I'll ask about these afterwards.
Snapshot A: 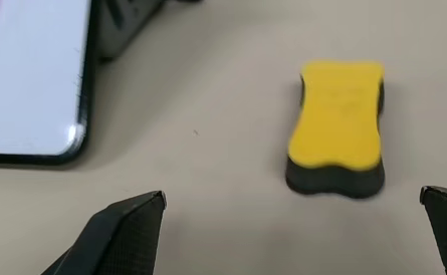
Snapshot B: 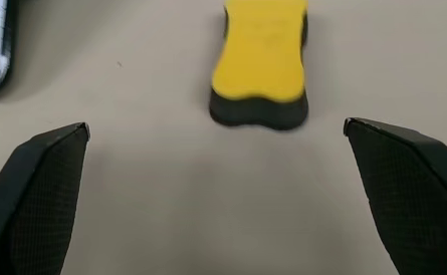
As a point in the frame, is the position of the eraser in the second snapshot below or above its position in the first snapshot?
Above.
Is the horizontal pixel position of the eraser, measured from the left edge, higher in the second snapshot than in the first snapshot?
No.
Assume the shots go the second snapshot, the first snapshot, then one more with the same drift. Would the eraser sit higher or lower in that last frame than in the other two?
Lower.
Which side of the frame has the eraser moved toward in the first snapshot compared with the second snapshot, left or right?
Right.
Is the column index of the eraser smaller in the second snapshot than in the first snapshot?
Yes.
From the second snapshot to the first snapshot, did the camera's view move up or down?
Up.
